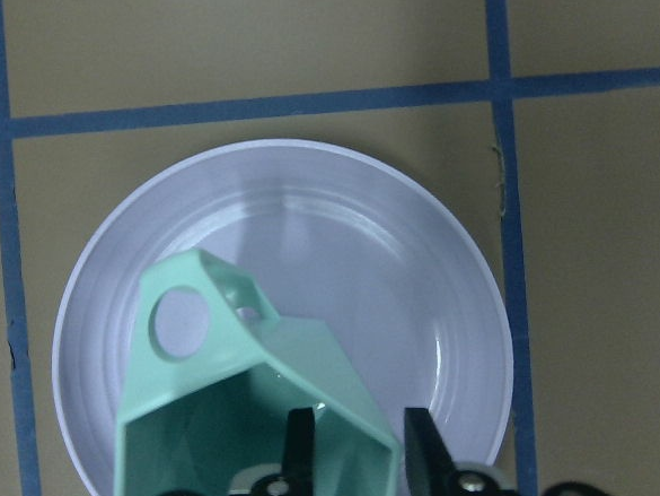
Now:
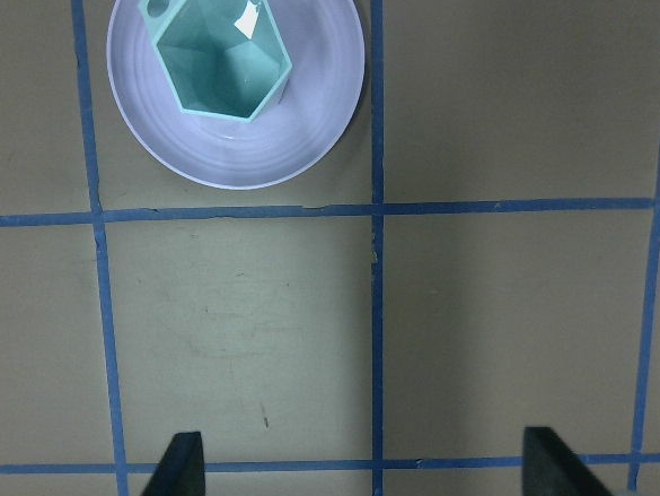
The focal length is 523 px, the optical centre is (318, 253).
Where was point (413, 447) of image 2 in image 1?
out of view
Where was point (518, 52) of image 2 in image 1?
out of view
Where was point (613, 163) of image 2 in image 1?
out of view
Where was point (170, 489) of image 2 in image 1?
on the gripper
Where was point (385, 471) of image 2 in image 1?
out of view
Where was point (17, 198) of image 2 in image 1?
out of view
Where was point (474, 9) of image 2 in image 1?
out of view
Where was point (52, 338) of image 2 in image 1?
out of view
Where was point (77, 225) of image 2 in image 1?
out of view
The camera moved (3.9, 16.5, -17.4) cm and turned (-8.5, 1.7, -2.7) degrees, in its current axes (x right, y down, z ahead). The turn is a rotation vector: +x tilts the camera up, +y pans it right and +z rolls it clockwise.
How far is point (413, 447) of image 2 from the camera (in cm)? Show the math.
In image 1: out of view, so can't triangulate
Estimated depth ≈ 49.1 cm
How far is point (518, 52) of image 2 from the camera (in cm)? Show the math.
In image 1: out of view, so can't triangulate
Estimated depth ≈ 42.8 cm
